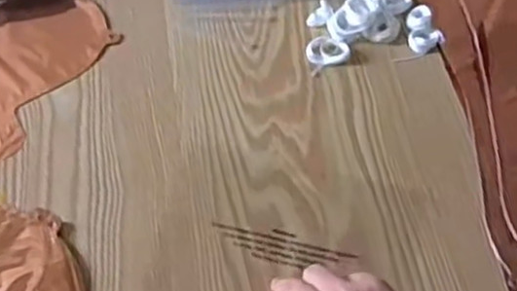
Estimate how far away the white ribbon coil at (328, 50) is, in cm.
59.6
